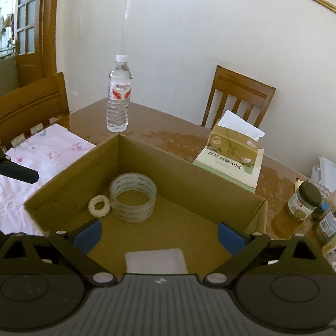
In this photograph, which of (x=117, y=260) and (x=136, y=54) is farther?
(x=136, y=54)

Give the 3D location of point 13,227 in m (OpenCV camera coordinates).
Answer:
(-0.287, 0.106, 0.259)

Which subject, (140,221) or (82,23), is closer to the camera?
(140,221)

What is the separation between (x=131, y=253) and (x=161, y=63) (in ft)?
4.272

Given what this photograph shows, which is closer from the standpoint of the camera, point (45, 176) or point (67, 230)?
point (67, 230)

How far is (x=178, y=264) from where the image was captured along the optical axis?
0.804 ft

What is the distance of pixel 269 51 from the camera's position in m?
0.860

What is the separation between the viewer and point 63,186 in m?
0.258

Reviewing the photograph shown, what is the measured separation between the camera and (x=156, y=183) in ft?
1.197

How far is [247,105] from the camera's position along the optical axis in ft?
3.561

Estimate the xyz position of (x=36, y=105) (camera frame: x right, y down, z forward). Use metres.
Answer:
(-0.448, -0.223, 0.526)

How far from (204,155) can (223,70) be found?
2.753 feet

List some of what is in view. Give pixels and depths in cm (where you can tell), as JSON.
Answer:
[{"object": "white case", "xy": [156, 260], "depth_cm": 24.6}, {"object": "tape roll", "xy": [133, 201]}, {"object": "box", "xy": [193, 178], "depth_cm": 31.8}, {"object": "cloth", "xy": [38, 157], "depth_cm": 39.7}, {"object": "cream ring", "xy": [99, 205]}]

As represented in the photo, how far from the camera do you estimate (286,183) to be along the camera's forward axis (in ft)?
1.612

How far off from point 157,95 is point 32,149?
1123 mm

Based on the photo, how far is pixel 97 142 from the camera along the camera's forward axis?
0.494 meters

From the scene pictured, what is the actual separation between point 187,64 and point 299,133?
86.2cm

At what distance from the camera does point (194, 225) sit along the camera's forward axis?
342 millimetres
